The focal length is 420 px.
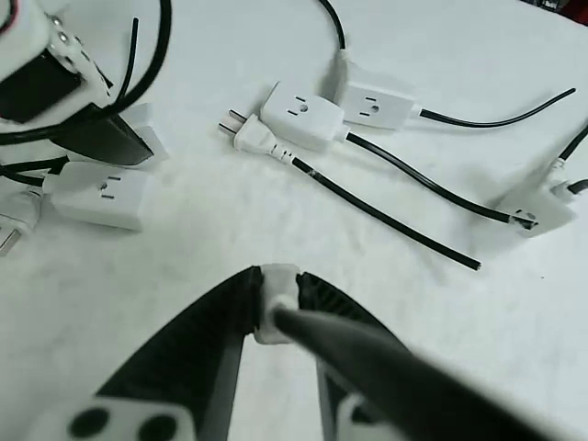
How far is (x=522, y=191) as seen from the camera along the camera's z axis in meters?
0.250

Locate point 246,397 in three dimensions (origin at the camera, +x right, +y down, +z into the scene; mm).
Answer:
(-22, 95, 218)

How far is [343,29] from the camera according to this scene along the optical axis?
12.49 inches

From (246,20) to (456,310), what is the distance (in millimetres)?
250

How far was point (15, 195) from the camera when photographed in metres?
0.248

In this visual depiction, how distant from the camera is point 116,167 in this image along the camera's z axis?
233mm

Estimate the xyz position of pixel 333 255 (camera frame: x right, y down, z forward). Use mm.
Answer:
(27, 25, 250)

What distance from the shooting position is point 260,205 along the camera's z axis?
10.16 inches

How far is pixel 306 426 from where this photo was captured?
0.214 metres

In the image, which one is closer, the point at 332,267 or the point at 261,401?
the point at 261,401

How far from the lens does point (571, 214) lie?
22.7 cm

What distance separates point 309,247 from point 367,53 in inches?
6.41

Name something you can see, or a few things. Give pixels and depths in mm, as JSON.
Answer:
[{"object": "small white held plug", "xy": [274, 317], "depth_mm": 113}, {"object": "boxy socket", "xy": [299, 116], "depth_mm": 259}]

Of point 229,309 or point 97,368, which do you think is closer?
point 229,309

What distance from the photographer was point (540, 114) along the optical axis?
31.2 cm

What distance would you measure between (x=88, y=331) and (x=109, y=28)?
0.213m

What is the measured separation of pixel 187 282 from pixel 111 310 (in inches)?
1.66

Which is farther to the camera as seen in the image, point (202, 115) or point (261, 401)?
point (202, 115)
